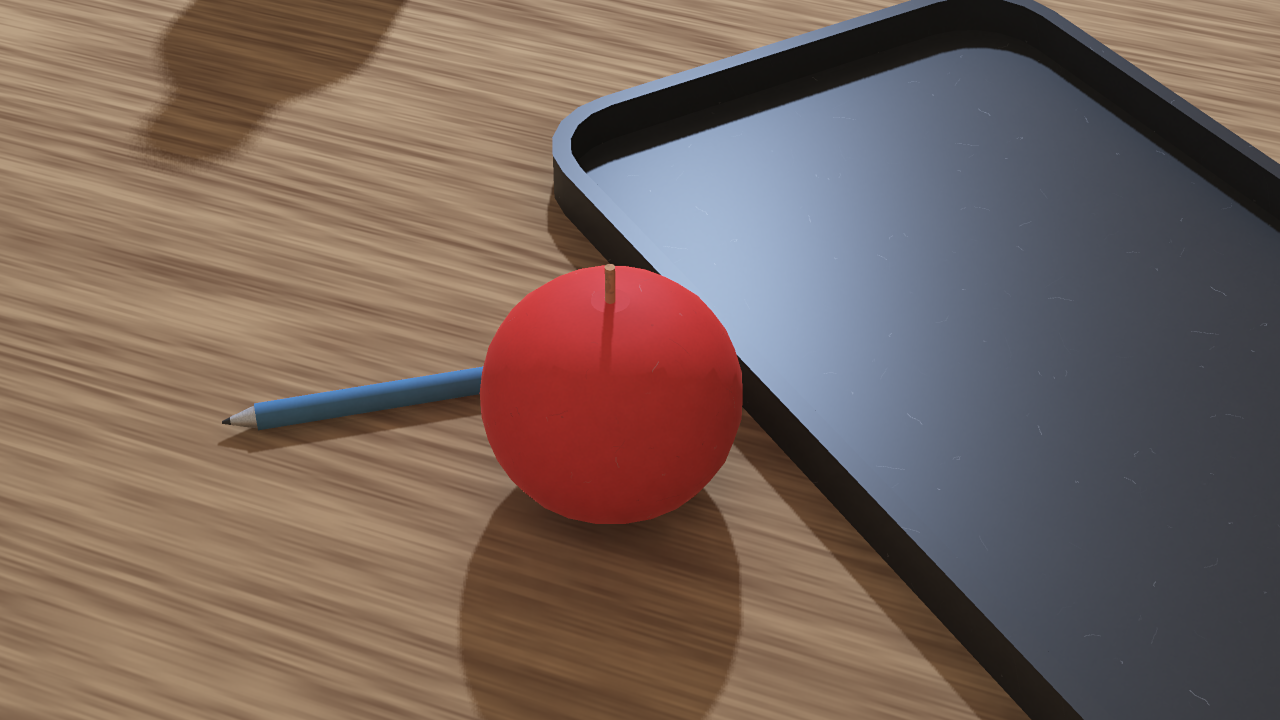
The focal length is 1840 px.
what depth is the surface at (x=711, y=539) at
A rough figure will do. -> 47 cm
From the viewpoint of this shot, is the surface at (x=598, y=240) under 29 cm away? -> No
Distance of the pen located at (x=359, y=400) from the lens? A rough figure will do. -> 50 cm
Camera-wise, the surface at (x=725, y=172) or the surface at (x=1117, y=660), which is closer? -> The surface at (x=1117, y=660)
As seen in the photo, which lies farther from the camera: the surface at (x=856, y=502) or the surface at (x=1247, y=247)? -> The surface at (x=1247, y=247)
Distance, the pen located at (x=359, y=400) to the surface at (x=598, y=240)? A rough figure will do. -> 10 cm
